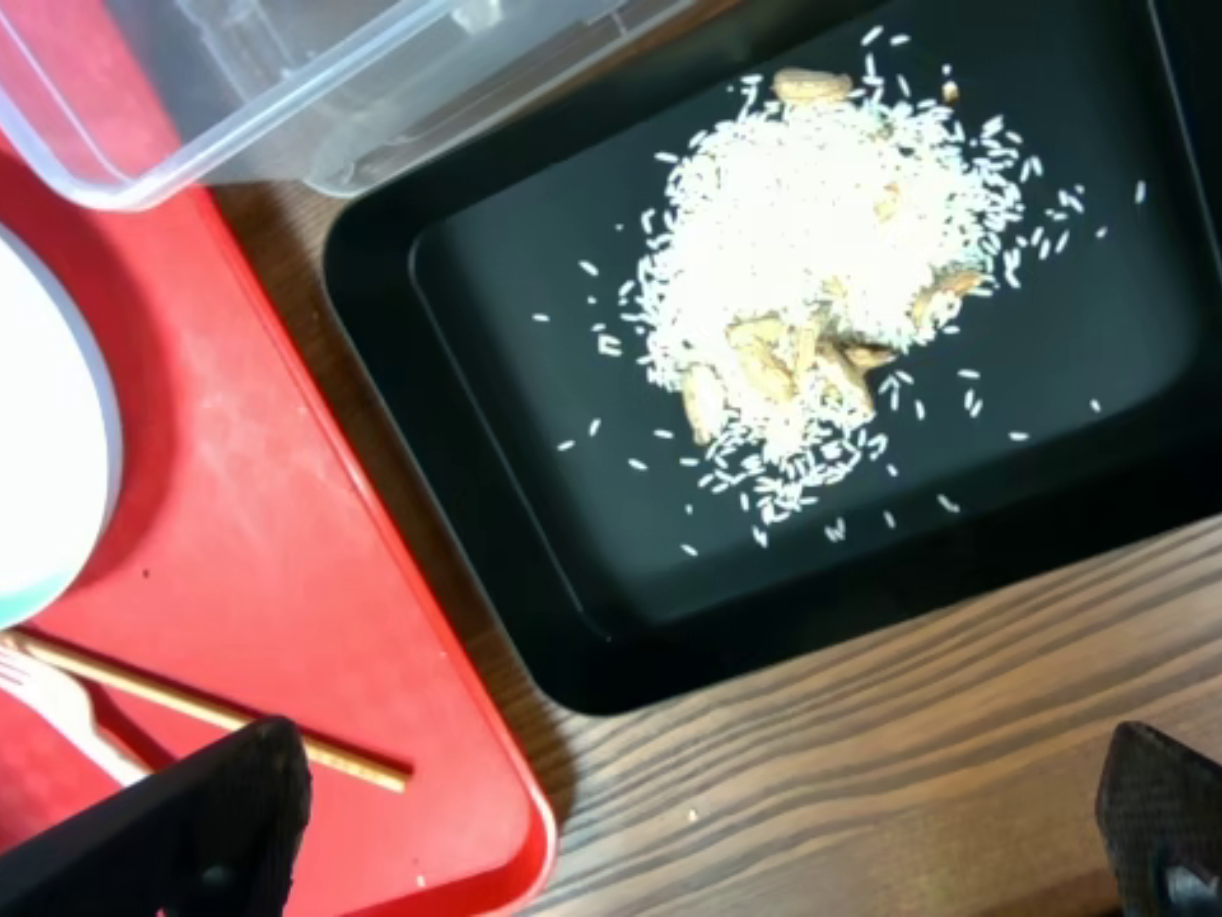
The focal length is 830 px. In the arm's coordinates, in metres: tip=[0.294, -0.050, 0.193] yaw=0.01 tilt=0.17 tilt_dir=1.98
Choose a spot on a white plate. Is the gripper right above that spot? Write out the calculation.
White plate: at (6, 396)
Spot straight below the gripper: (743, 405)
Gap right in the picture ≈ -0.276 m
Gap up in the picture ≈ -0.002 m
Picture right, in the arm's axes = (cos(yaw), sin(yaw)) = (cos(0.01), sin(0.01)) = (1.000, 0.010)
Picture up, in the arm's axes = (-sin(yaw), cos(yaw)) = (-0.010, 1.000)
Move = gap right × picture right + gap up × picture up = -0.276 × (1.000, 0.010) + (-0.002) × (-0.010, 1.000) = (-0.276, -0.005) m
New position = tip + move = (0.294, -0.050) + (-0.276, -0.005) = (0.018, -0.055) m
Distance to move = √((-0.276)² + (-0.005)²) = 0.276 m
Lined up (within 0.02 m)? 0.276 ≥ 0.02, so no
